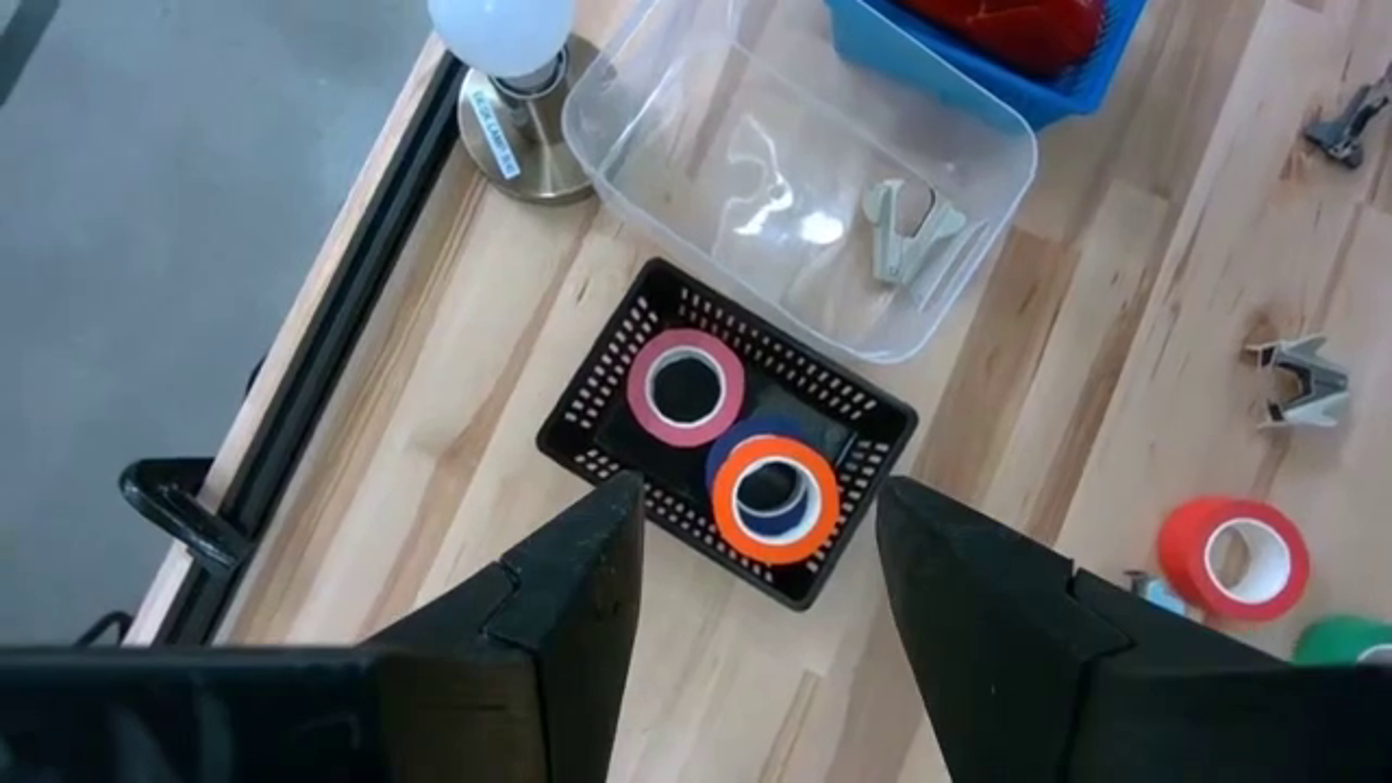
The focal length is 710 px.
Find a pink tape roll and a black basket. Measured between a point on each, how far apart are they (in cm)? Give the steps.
Pink tape roll: pixel (688, 388), depth ~ 37.8 cm
Black basket: pixel (601, 409), depth ~ 37.7 cm
Difference across the image ~ 4.8 cm
Depth difference = 37.8 - 37.7 = 0.1 cm
Straight-line distance = sqrt(difference across the image**2 + depth difference**2) = sqrt(4.8**2 + 0.1**2) = 4.8 cm
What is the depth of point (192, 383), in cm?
125.6
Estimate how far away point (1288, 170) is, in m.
0.406
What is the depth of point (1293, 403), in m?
0.374
